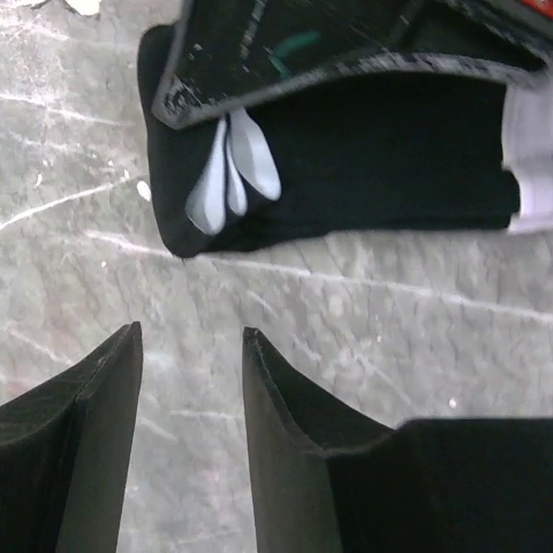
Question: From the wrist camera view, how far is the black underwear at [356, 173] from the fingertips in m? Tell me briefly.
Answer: The black underwear at [356, 173] is located 0.090 metres from the end effector's fingertips.

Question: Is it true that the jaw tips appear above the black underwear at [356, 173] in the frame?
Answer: No.

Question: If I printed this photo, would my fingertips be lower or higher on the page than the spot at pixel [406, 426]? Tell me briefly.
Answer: The fingertips are higher in the photo.

